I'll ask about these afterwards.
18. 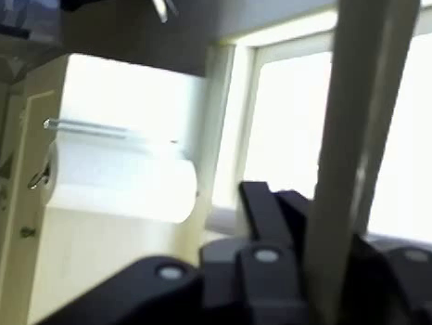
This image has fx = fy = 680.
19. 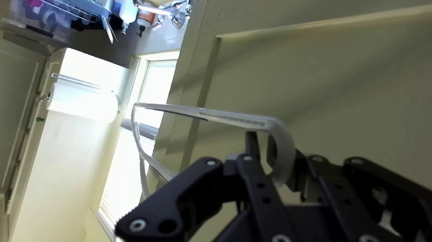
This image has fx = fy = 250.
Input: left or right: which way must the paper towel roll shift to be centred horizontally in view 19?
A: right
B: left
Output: A
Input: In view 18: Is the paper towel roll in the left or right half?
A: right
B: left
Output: B
